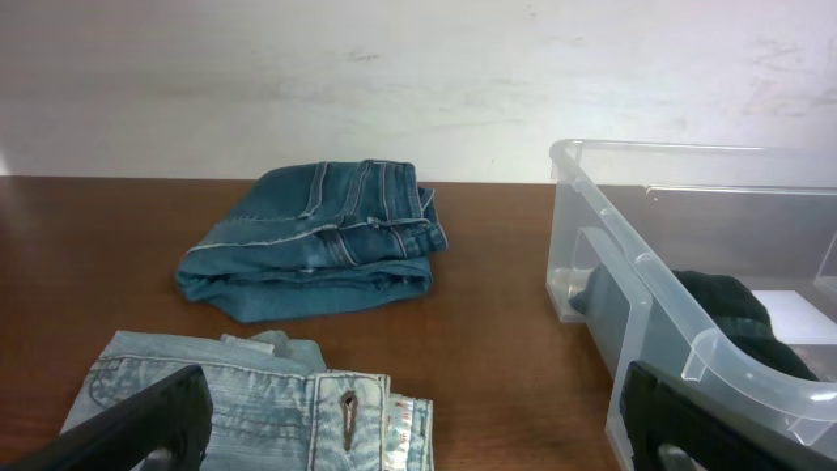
### After flipping this image so left swaps with right, is the light blue jeans at (289,425) on the left or right?
Right

### If only the right half of the picture were blacked out, would the black garment at (722,295) be mostly blacked out too?
Yes

### Which side edge of the image, left or right, would the light blue jeans at (289,425) reach if pushed sideways along the longest route out?
Right

### If this photo were printed across a two-page spread, which page would the container at (710,209) be on, right or left?
Right

